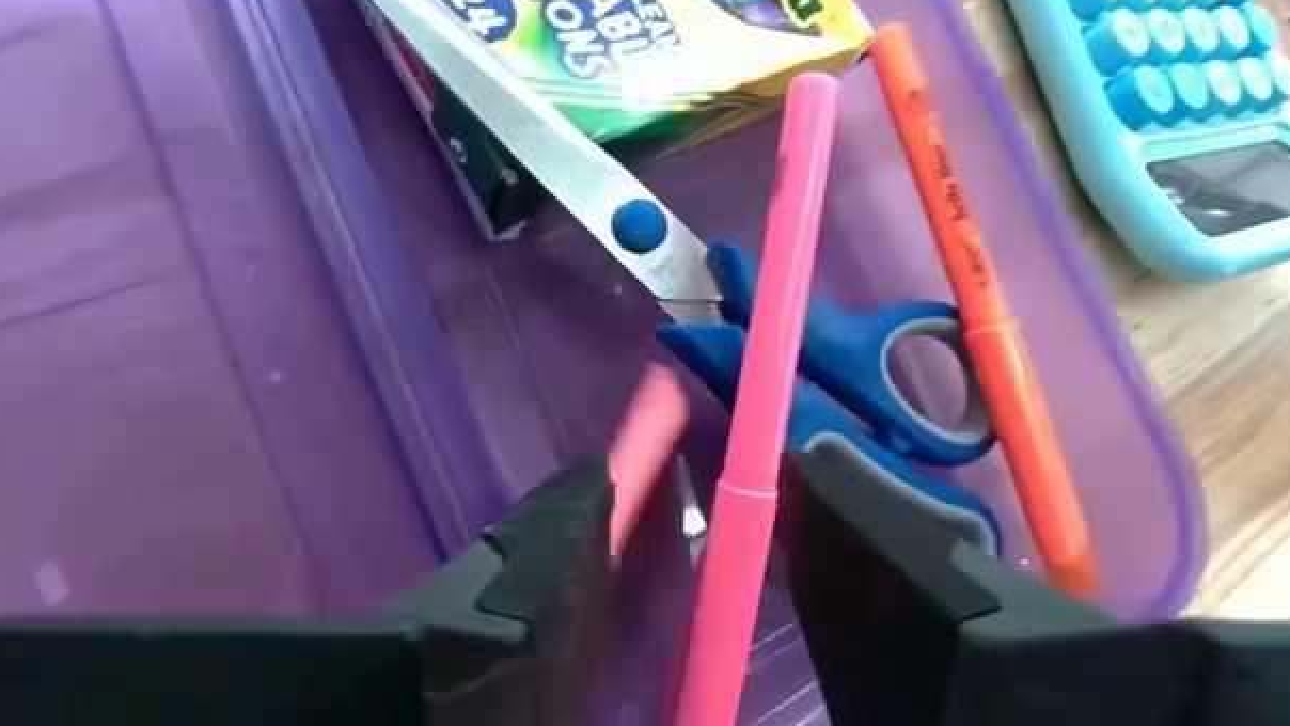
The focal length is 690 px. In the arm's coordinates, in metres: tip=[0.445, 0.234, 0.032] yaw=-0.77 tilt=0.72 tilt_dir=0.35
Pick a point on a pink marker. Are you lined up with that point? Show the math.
Pink marker: pixel (746, 494)
Spot straight below the gripper: (706, 484)
Gap right in the image ≈ -0.002 m
Gap up in the image ≈ -0.004 m
Image right, in the arm's axes = (cos(yaw), sin(yaw)) = (cos(-0.77), sin(-0.77)) = (0.718, -0.696)
Image up, in the arm's axes = (-sin(yaw), cos(yaw)) = (0.696, 0.718)
Move = gap right · image right + gap up · image up = -0.002 · (0.718, -0.696) + (-0.004) · (0.696, 0.718) = (-0.004, -0.001) m
Target = tip + move = (0.445, 0.234) + (-0.004, -0.001) = (0.441, 0.233) m
Distance to move = √((-0.004)² + (-0.001)²) = 0.004 m
Lined up (within 0.02 m)? 0.004 < 0.02, so yes
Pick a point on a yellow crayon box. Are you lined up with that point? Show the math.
Yellow crayon box: pixel (665, 56)
Spot straight below the gripper: (706, 484)
Gap right in the image ≈ -0.004 m
Gap up in the image ≈ 0.084 m
Image right, in the arm's axes = (cos(yaw), sin(yaw)) = (cos(-0.77), sin(-0.77)) = (0.718, -0.696)
Image up, in the arm's axes = (-sin(yaw), cos(yaw)) = (0.696, 0.718)
Move = gap right · image right + gap up · image up = -0.004 · (0.718, -0.696) + 0.084 · (0.696, 0.718) = (0.056, 0.063) m
Target = tip + move = (0.445, 0.234) + (0.056, 0.063) = (0.501, 0.297) m
Distance to move = √(0.056² + 0.063²) = 0.084 m
Lined up (within 0.02 m)? 0.084 ≥ 0.02, so no
